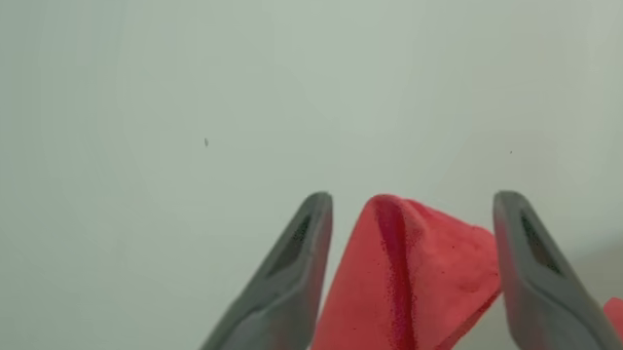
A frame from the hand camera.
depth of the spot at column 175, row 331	58.4 cm
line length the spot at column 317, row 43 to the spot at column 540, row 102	47.6 cm
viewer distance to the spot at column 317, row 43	57.7 cm
